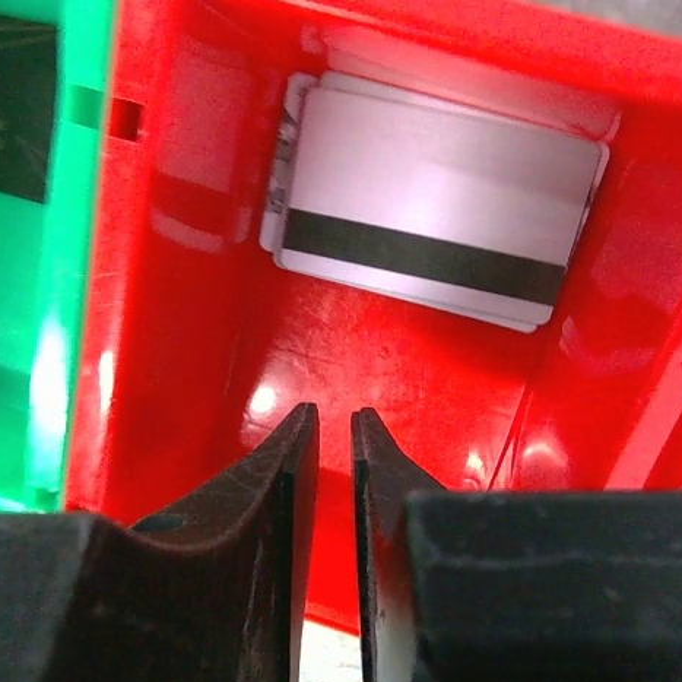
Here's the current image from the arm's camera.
**Say right or left: which way should the red bin at (186,365) move to be centred horizontally in this photo?**
right

**On the image's horizontal axis, does the red bin at (186,365) fall left or right of the silvery credit card?**
left

**Judging by the image, which way, down or up, should the silvery credit card go to reach the red bin at (186,365)?**
down

**Assess: is the silvery credit card narrow enough for a finger spread of 3.5 centimetres?**
no

